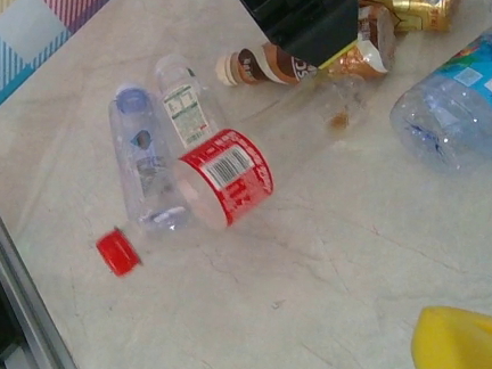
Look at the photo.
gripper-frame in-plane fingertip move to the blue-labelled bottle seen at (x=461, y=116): Right 181 millimeters, then down 28 millimeters
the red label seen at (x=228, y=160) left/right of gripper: Right
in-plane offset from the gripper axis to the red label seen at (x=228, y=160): Right 29 millimeters, then down 59 millimeters
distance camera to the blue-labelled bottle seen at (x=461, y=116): 290 millimeters
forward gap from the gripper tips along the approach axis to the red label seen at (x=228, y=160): 207 millimeters
